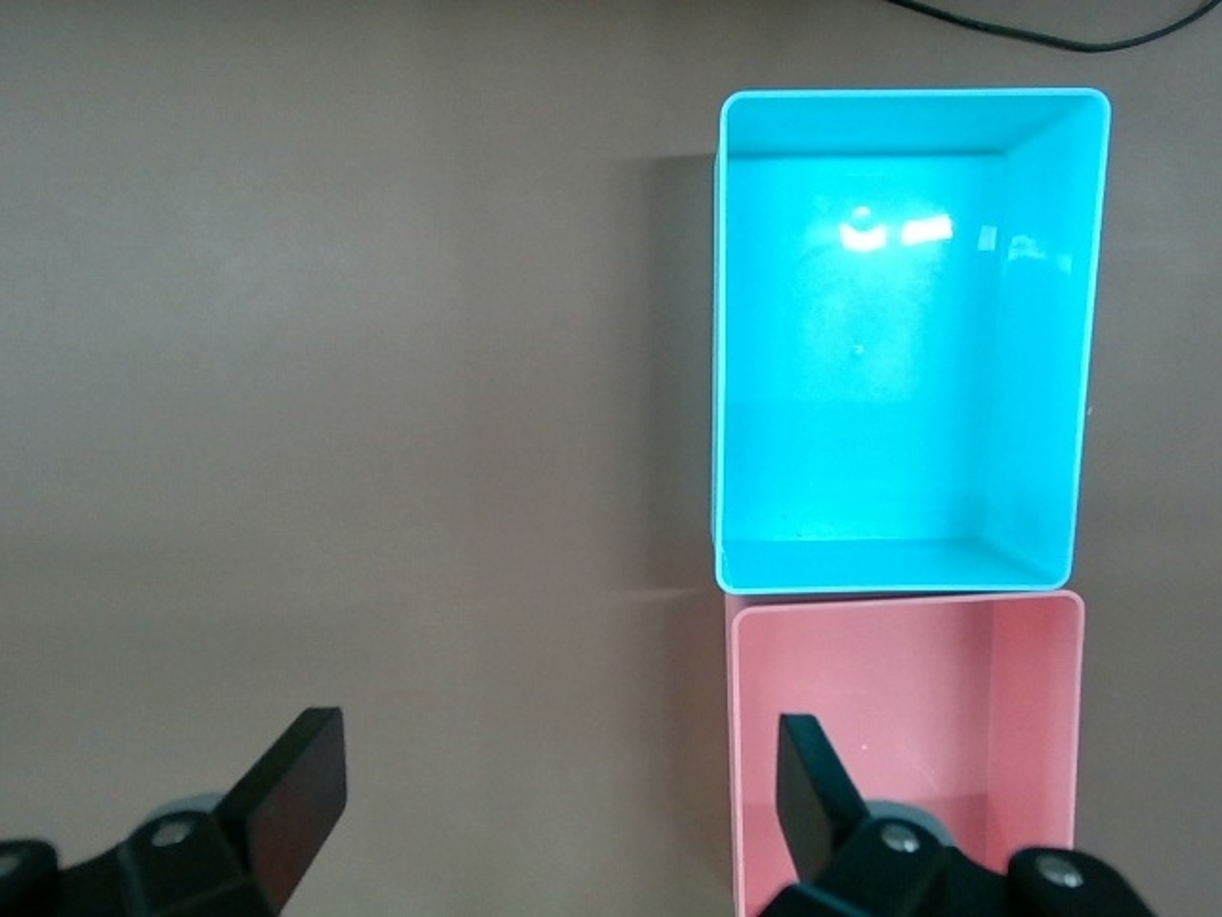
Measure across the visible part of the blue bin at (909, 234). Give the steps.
Real size ≈ 32.2 cm
Opposite edges: (908, 590), (912, 90)
Size in pixels = sqrt((912 - 908)^2 + (590 - 90)^2) = 500 px
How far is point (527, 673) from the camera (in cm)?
61.1
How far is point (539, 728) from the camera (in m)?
0.618
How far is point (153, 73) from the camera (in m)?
0.545
